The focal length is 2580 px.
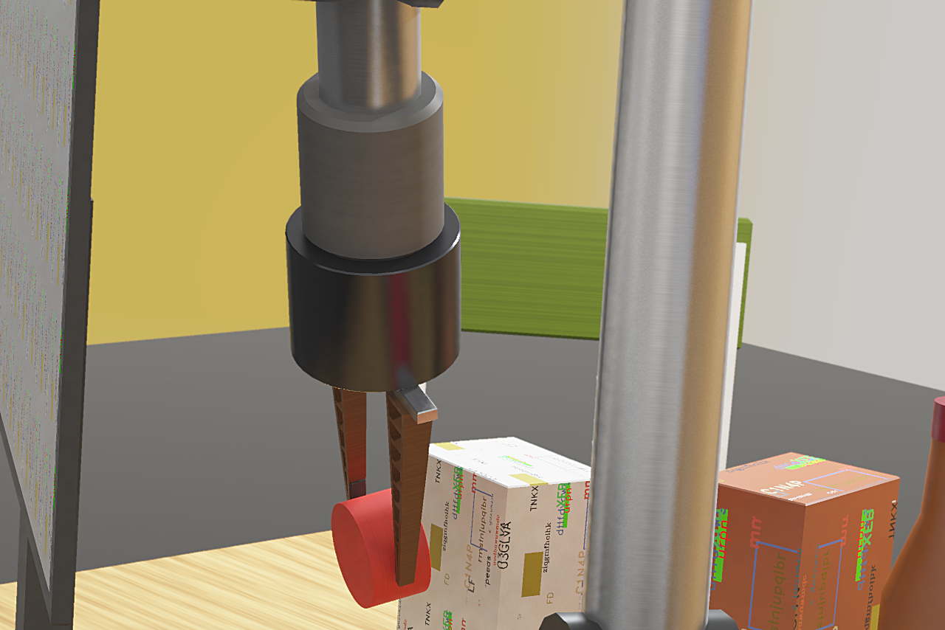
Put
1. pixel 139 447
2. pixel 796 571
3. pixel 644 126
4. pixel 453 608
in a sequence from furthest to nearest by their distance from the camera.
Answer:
1. pixel 139 447
2. pixel 453 608
3. pixel 796 571
4. pixel 644 126

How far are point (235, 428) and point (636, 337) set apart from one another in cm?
483.3

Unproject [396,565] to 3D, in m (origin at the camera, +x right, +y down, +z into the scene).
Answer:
(-0.034, 0.113, 1.164)

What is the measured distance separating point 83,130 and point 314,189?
0.332 ft

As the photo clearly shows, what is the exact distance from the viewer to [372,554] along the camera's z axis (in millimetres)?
1166

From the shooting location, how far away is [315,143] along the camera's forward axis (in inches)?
41.40

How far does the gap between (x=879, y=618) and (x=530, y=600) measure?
0.18 m

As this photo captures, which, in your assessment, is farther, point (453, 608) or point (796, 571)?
point (453, 608)

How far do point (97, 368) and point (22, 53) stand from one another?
4912 mm

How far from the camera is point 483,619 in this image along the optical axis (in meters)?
1.28

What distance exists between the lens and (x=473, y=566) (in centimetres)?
128.4

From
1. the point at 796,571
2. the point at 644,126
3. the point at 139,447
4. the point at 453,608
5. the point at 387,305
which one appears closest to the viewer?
the point at 644,126

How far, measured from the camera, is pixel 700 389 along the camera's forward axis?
845 millimetres

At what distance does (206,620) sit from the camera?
60.93 inches

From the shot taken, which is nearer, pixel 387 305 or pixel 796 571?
pixel 387 305

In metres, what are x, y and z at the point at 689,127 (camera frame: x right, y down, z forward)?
(0.070, -0.060, 0.831)

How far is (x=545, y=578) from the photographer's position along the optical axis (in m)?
1.28

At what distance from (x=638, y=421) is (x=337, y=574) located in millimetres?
843

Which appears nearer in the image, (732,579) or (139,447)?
(732,579)

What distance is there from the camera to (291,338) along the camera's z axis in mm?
1117

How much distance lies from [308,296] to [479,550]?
24.1 cm

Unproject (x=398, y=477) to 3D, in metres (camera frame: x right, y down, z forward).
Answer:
(-0.033, 0.072, 1.137)

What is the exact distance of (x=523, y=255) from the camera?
10.385 feet
